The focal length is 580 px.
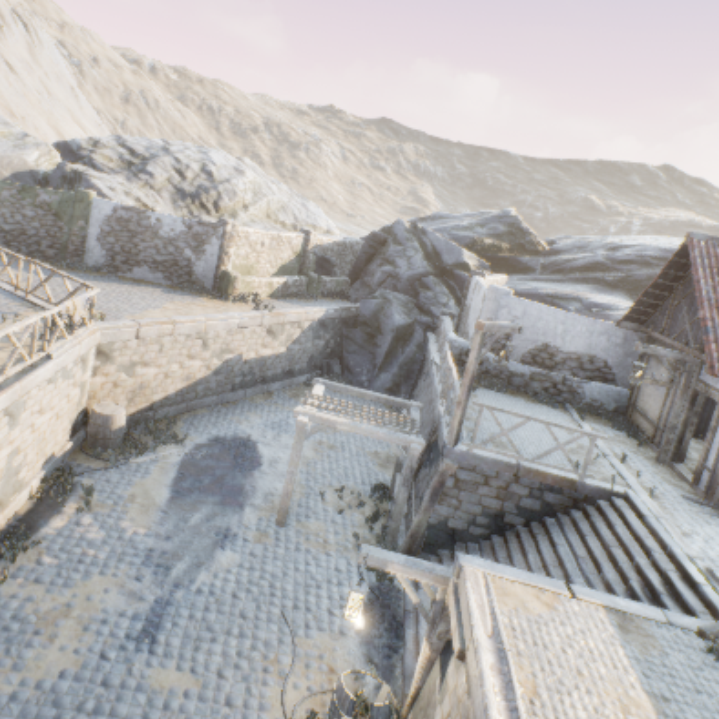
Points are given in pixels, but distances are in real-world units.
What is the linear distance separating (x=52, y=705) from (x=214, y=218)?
81.3 ft

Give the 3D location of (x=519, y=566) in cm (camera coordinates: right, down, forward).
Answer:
(328, 422, 1297)

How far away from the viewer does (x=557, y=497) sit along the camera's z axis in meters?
14.1

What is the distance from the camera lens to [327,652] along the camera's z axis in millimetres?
11639

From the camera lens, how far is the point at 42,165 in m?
26.6

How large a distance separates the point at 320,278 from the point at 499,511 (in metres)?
18.2

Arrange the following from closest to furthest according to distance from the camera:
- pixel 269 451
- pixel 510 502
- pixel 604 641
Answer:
pixel 604 641
pixel 510 502
pixel 269 451

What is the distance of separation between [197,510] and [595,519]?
9.29 meters

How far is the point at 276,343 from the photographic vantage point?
2399 centimetres

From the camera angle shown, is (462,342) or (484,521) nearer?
(484,521)

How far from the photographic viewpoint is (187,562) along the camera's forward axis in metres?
13.0

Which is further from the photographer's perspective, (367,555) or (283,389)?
(283,389)

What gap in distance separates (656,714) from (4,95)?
2473 inches

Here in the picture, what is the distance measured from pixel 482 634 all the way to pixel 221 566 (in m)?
7.04

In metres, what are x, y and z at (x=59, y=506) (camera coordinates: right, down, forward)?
(-7.05, 3.37, 13.69)

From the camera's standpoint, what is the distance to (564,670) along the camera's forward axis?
776 cm

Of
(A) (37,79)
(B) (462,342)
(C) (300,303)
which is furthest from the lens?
(A) (37,79)

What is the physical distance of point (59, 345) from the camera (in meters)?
13.8

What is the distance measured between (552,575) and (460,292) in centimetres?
1837

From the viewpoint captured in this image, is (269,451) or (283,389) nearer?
(269,451)

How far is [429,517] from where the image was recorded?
1451 centimetres

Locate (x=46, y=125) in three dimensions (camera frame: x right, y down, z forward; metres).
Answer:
(-31.90, -23.91, 55.24)

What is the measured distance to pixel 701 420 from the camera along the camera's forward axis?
19.6m
